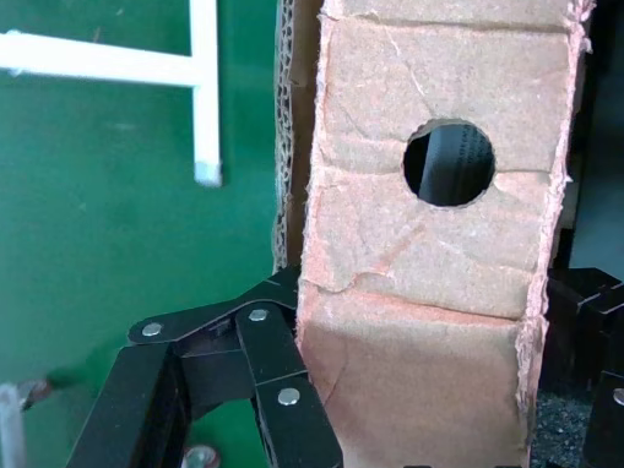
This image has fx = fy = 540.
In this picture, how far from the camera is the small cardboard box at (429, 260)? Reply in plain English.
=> Around 112 mm.
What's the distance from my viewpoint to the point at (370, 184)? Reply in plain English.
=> 114 mm from the camera.
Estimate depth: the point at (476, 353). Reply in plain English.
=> About 111 mm.
